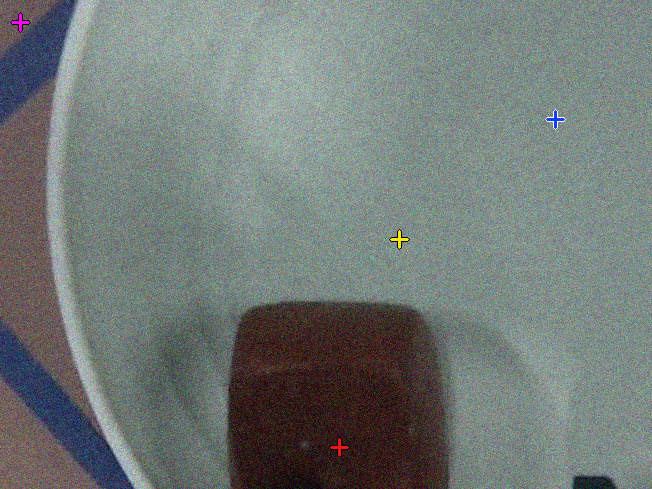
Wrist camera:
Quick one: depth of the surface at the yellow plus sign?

0.161 m

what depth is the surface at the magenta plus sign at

0.168 m

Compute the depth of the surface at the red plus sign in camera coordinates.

0.140 m

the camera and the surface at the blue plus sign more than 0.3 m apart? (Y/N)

N

